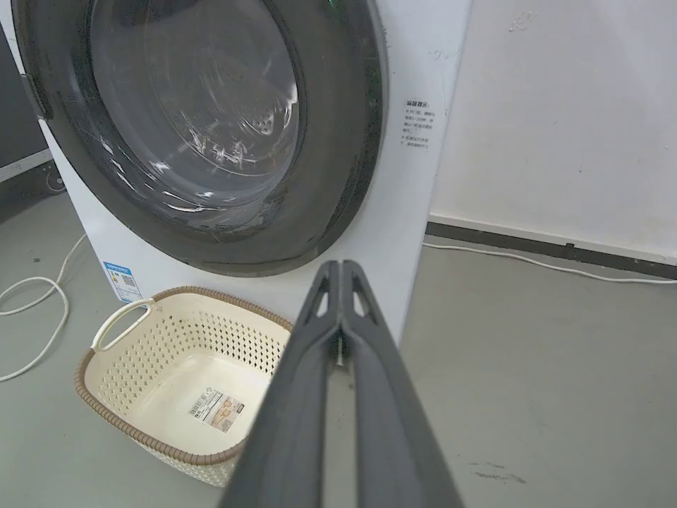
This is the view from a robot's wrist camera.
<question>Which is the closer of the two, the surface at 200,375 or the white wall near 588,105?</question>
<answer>The surface at 200,375.</answer>
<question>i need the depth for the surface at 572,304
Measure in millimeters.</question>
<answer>Approximately 814 millimeters.</answer>
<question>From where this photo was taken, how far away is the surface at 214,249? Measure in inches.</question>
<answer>Approximately 19.5 inches.</answer>
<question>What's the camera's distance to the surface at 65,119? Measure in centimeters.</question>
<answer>Approximately 45.7 centimeters.</answer>
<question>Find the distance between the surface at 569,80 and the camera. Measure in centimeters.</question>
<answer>Approximately 72.4 centimeters.</answer>
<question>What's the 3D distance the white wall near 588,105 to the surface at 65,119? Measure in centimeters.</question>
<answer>Approximately 97.2 centimeters.</answer>
